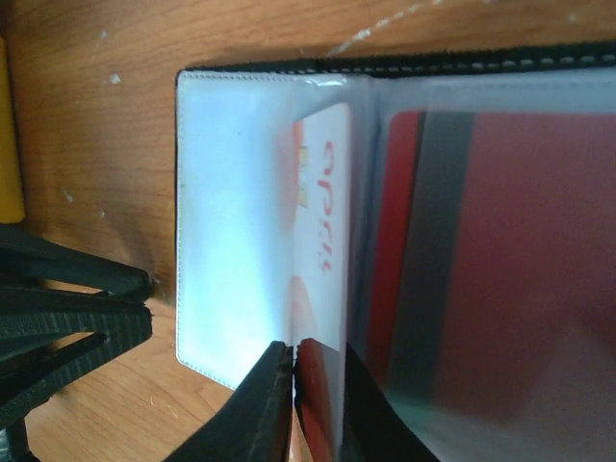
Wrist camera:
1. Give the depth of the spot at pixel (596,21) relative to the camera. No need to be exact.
It's 7 cm away.
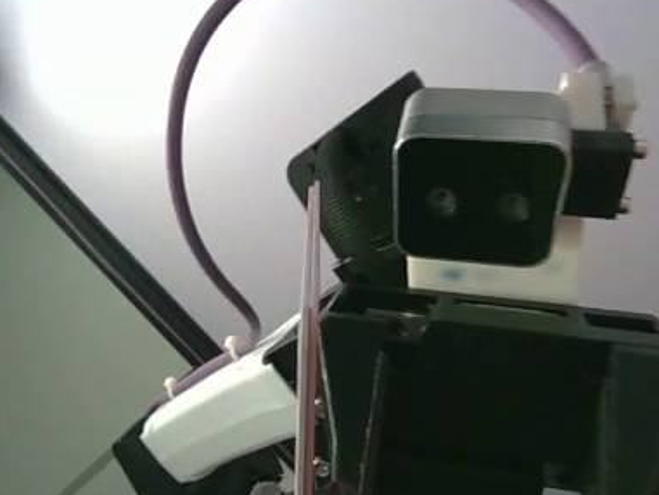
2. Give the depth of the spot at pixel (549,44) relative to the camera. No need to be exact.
It's 59 cm away.
